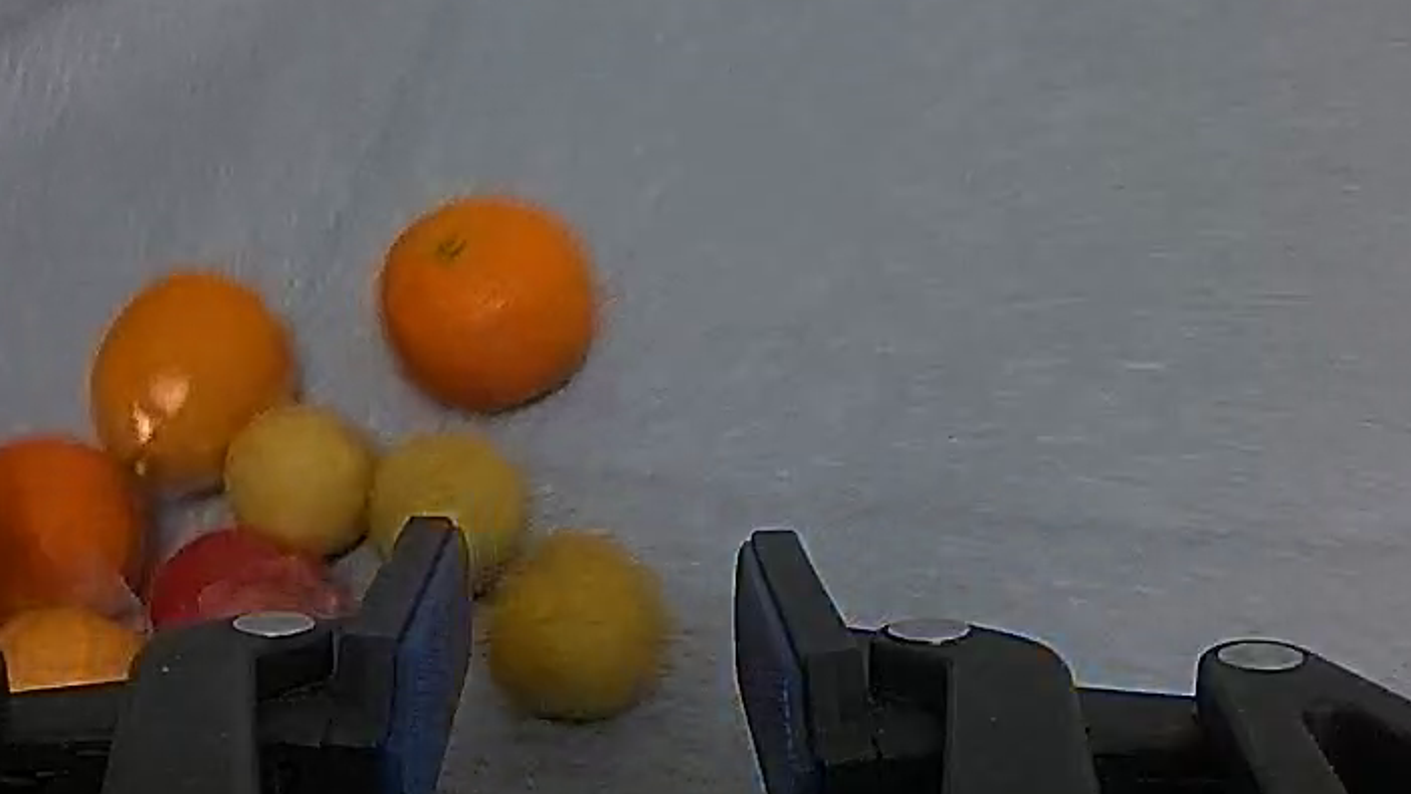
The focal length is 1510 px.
[request] Is the orange at (199, 352) wider than 3 inches in width? Write 1 for yes and 0 for no.
[reply] 0
[request] right or left: where does the orange at (199, 352) have to go to get to the small yellow fruit at (445, 471)?
[reply] right
